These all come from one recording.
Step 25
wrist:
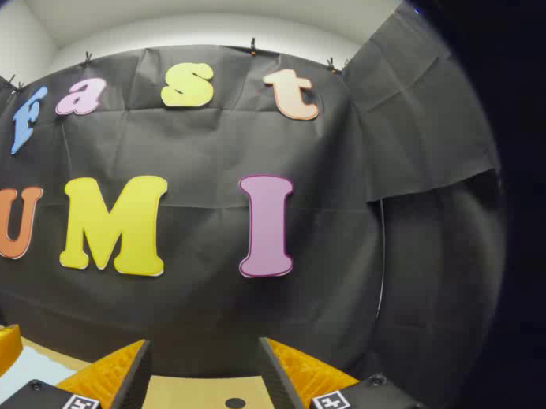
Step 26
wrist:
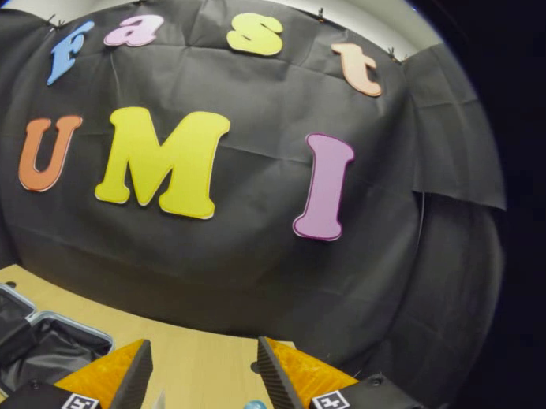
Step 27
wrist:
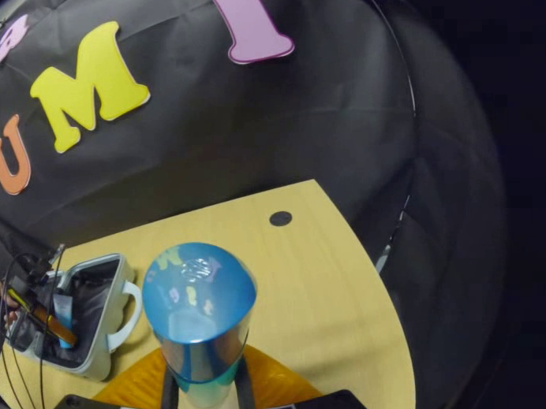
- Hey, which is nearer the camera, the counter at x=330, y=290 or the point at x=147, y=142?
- The counter at x=330, y=290.
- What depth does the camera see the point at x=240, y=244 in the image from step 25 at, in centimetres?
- 69.7 cm.
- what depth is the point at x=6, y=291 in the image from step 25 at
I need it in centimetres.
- 49.6 cm.
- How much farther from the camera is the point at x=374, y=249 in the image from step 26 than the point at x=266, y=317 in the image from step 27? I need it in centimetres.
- 36.8 cm.
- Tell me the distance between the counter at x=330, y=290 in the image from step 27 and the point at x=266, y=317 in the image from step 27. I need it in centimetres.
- 13.3 cm.
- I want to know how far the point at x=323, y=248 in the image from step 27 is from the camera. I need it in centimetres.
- 54.9 cm.
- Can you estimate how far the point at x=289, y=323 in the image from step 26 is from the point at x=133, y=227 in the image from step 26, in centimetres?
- 57.6 cm.
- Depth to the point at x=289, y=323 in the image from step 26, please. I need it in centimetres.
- 73.2 cm.
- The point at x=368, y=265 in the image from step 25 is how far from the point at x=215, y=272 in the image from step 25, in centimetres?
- 53.1 cm.
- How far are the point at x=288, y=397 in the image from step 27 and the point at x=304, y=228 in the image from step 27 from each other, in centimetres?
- 54.5 cm.
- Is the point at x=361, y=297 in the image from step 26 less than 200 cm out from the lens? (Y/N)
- Y.
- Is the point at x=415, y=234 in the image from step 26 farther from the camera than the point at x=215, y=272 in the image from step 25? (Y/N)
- Y.
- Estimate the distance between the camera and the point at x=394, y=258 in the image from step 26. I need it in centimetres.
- 79.8 cm.
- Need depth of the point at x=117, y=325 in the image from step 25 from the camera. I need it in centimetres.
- 57.1 cm.
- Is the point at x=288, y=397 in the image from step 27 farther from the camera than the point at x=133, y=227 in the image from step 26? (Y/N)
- N.
